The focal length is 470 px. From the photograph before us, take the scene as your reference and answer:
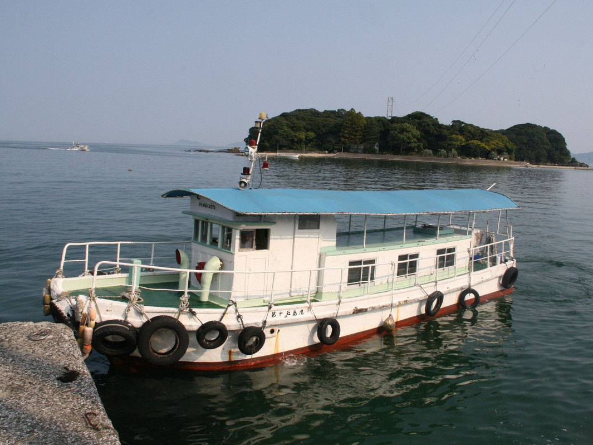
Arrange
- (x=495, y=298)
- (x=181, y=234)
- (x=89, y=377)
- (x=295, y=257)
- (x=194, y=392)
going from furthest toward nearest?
(x=181, y=234) > (x=495, y=298) > (x=295, y=257) > (x=194, y=392) > (x=89, y=377)

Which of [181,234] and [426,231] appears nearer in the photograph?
[426,231]

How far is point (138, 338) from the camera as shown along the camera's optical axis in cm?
976

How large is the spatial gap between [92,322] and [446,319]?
10.9 metres

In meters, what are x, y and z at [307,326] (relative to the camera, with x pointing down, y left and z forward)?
(2.63, -0.27, 11.96)

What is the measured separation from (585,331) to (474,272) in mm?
3726

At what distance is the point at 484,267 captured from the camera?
59.0ft

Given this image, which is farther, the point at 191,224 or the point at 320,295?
the point at 191,224

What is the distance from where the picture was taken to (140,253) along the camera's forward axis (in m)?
22.1

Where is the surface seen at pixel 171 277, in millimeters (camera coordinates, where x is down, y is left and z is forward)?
(1525, 3498, 13265)

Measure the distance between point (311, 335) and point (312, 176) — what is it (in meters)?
50.1

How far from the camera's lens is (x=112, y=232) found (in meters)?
26.2

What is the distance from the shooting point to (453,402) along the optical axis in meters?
10.7

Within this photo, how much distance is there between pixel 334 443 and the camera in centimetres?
899

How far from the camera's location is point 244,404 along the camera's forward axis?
10.00 meters

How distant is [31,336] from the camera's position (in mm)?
9425

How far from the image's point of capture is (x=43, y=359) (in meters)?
8.62

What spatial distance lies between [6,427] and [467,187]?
5328cm

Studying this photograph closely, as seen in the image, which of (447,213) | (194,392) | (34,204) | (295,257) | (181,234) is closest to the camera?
(194,392)

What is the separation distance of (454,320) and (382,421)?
22.0ft

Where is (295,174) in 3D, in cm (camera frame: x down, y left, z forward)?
(-658, 15, 6464)

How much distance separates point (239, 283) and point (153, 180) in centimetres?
4931

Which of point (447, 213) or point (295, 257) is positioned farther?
point (447, 213)
